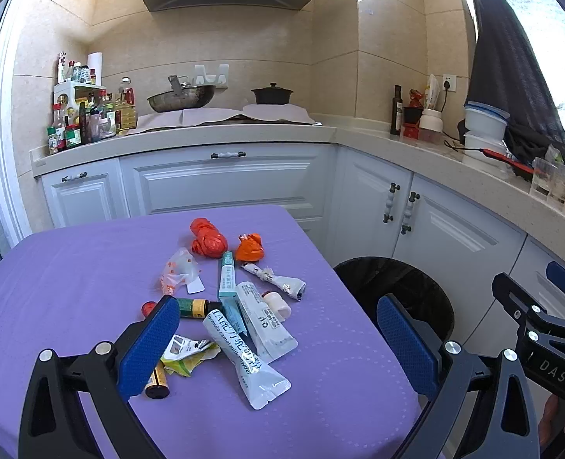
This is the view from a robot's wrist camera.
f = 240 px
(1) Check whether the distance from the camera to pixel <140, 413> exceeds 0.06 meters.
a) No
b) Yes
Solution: b
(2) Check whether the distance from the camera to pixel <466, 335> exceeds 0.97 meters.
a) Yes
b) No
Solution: b
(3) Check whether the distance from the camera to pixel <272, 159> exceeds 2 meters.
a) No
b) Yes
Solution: a
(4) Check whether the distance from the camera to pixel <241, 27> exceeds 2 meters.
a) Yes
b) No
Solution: b
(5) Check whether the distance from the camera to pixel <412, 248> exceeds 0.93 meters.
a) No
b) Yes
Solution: a
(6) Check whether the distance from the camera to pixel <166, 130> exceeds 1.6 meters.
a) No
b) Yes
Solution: a
